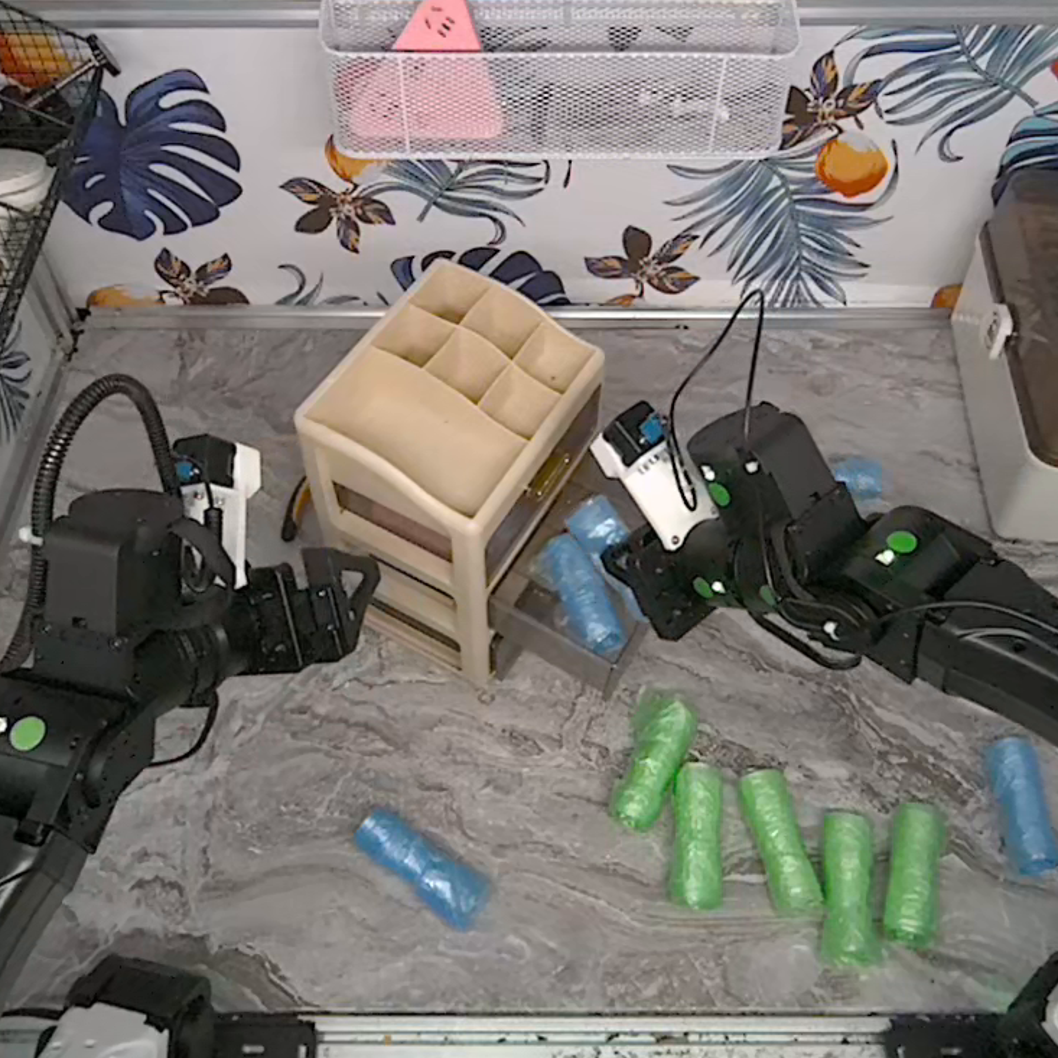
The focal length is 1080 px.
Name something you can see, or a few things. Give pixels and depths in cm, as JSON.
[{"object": "pink triangle sponge", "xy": [426, 90], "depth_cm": 89.1}, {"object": "white wire shelf basket", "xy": [477, 65], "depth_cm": 93.4}]
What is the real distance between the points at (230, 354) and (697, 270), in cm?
54.3
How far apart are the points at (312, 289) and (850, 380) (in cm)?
62.9
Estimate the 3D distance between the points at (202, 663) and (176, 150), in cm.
69.6
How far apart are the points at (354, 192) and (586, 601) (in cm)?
54.3
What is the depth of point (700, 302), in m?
1.284
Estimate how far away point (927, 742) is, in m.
0.923
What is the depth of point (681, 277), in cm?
126.4
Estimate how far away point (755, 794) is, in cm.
87.0
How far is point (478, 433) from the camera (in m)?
0.815
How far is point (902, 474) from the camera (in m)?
1.099
